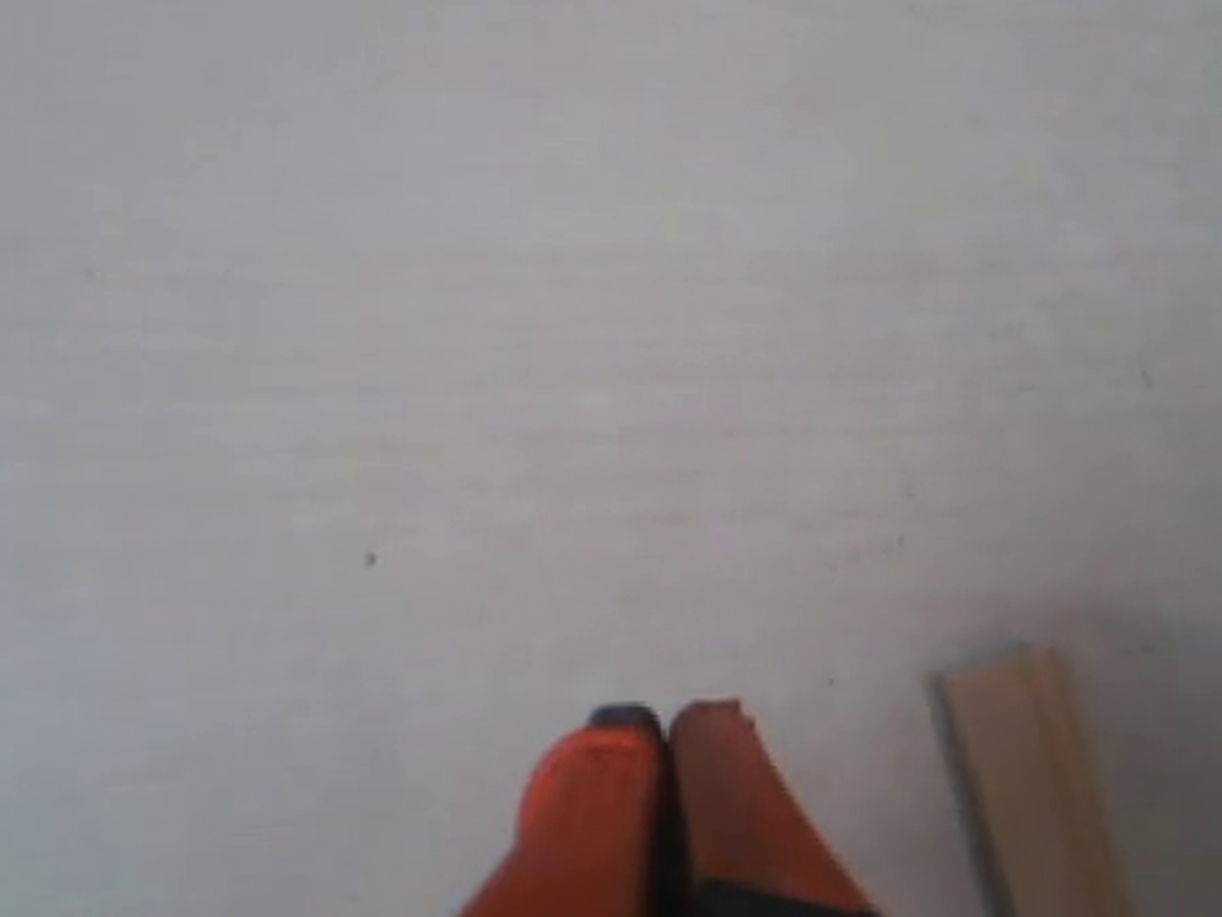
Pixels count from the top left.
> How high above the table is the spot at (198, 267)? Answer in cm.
0.0 centimeters
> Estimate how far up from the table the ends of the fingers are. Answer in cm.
8.3 centimeters
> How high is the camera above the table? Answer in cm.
20.2 centimeters
